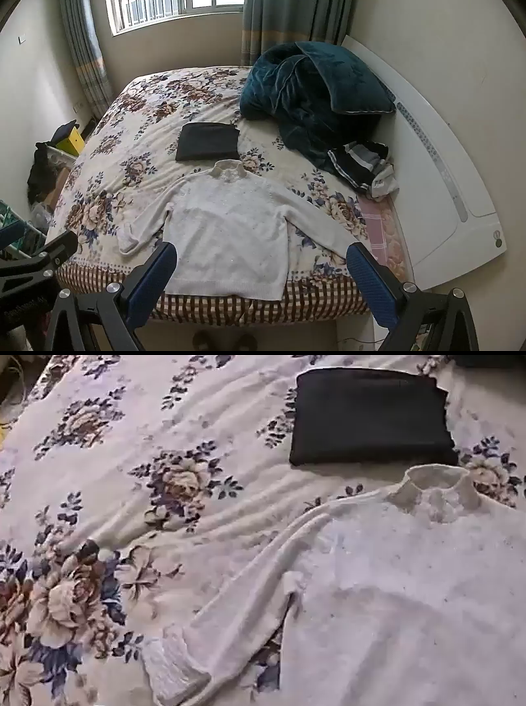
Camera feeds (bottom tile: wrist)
For my lab report, what is the width of the folded black garment located at (371, 415)? Report lengths in inches.
11.2 inches
Give me the direct distance from the white sweater located at (428, 653) to the folded black garment located at (371, 415). Report lengths in inches.
17.5 inches
Depth reading at the folded black garment located at (371, 415)? Report lengths in inches.
34.8 inches
